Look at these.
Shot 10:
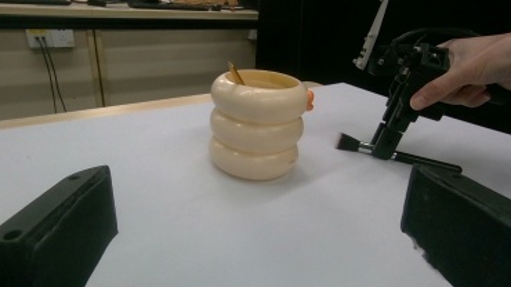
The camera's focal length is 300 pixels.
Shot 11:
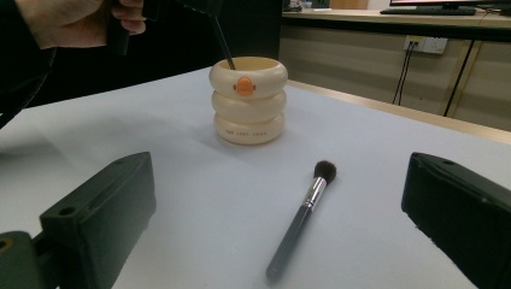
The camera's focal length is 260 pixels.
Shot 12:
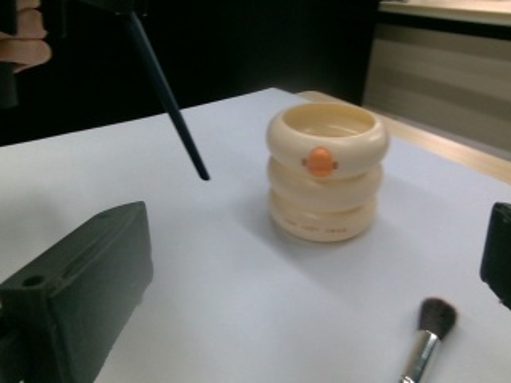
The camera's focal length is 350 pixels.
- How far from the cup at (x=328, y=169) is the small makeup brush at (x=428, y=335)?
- approximately 5.0 inches
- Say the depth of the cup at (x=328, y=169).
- approximately 10.0 inches
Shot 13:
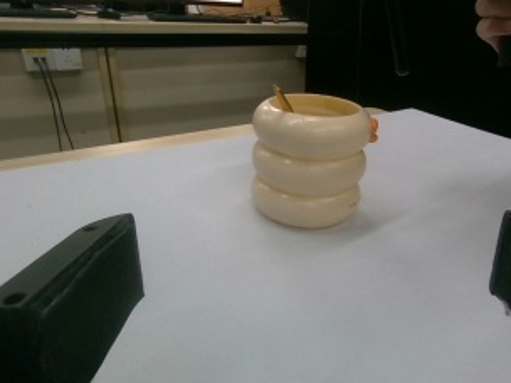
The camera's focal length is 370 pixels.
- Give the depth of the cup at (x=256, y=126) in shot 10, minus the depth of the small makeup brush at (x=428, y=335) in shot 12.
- 2.9 inches
